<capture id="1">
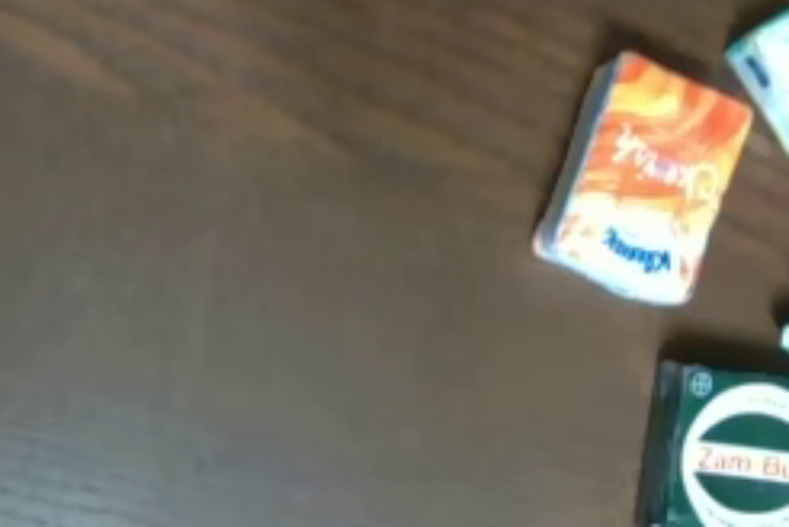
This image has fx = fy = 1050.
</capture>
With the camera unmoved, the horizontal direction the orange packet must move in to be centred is left.
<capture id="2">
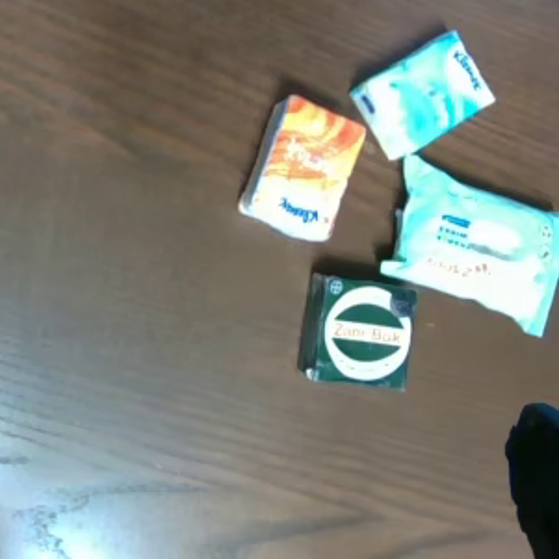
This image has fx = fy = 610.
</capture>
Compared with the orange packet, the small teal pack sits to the right in the photo.
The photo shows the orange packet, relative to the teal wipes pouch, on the left.
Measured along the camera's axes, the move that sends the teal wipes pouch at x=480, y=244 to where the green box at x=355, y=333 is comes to 79 mm left, 53 mm down and 10 mm back.
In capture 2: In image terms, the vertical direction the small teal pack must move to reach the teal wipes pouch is down.
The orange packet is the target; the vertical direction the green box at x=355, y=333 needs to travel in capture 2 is up.
